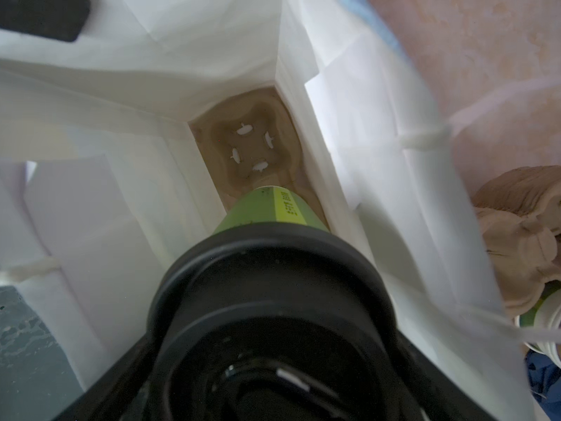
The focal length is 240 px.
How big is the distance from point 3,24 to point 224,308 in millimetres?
94

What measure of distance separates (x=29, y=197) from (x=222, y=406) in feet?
0.301

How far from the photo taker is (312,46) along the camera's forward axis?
0.252 ft

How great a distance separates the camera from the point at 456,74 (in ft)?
1.095

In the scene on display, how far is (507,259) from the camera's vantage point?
0.268 meters

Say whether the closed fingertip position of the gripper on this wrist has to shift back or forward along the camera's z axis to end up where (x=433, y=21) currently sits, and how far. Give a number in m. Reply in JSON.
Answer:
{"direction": "forward", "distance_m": 0.225}

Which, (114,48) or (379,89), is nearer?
(379,89)

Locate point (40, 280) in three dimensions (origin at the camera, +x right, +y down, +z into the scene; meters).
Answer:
(-0.080, 0.022, 0.077)

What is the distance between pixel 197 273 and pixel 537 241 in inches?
13.19

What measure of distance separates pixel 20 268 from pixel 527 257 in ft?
1.255

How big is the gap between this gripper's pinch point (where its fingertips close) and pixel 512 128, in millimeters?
451

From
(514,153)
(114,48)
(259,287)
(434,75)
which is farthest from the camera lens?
(514,153)

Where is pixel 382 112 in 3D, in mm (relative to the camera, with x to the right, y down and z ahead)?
(29, -26, 67)

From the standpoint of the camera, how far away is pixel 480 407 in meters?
0.058

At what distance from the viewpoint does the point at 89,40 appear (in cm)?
7.7

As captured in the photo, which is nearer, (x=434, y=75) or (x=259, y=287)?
(x=259, y=287)

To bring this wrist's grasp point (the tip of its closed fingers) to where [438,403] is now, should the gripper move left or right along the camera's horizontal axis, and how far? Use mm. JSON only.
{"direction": "right", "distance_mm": 42}

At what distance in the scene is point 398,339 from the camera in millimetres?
75

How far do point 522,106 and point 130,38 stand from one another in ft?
1.599

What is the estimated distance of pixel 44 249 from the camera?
0.080 m

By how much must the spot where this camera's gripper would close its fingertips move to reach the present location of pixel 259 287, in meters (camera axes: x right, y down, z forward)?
(-0.001, -0.028, -0.035)

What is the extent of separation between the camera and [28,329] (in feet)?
1.126

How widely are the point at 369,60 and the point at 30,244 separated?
0.388 feet

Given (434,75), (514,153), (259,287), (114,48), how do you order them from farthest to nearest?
(514,153) → (434,75) → (114,48) → (259,287)

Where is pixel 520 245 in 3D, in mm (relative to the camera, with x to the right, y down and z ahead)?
(245, 33, 253)

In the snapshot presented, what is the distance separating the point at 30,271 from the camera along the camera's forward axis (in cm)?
7.4
